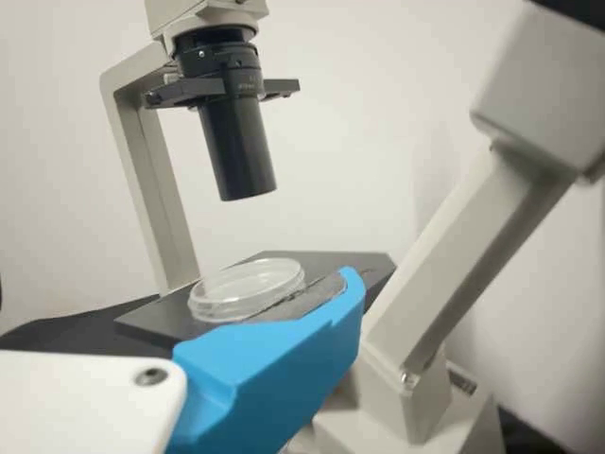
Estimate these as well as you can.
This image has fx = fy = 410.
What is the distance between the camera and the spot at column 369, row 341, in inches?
10.1 inches

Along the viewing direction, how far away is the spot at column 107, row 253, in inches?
42.7 inches

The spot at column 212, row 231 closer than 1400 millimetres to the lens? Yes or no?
yes

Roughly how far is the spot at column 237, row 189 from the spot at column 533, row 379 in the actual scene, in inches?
14.4 inches

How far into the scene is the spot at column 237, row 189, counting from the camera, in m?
0.311 metres

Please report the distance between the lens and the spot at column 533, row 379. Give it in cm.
43.3 centimetres

